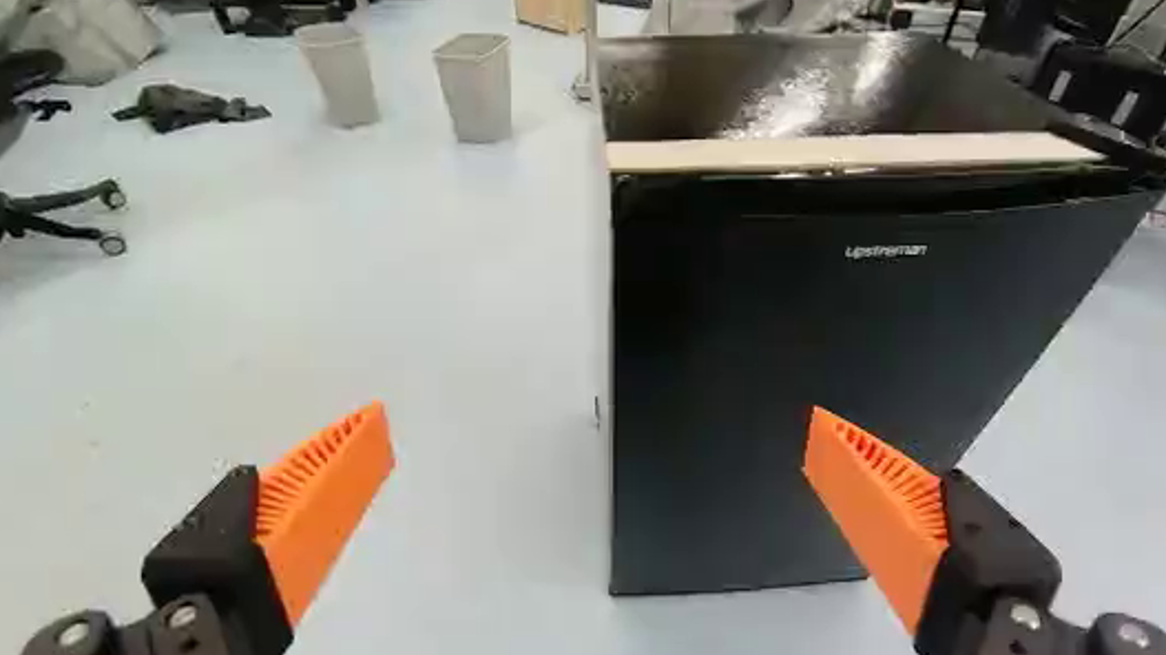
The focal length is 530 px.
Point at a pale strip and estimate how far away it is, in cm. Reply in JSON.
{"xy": [850, 153], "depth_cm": 44.9}
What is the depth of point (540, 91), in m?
2.648
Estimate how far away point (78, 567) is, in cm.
91.6
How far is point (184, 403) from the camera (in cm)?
120.6
